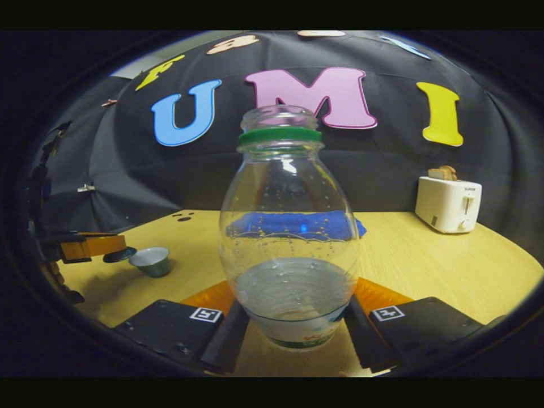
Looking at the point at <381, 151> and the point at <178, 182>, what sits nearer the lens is the point at <381, 151>.
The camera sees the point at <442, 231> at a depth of 11.4 inches.
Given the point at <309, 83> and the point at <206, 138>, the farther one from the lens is the point at <206, 138>.
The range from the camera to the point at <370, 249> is 12.0 inches.
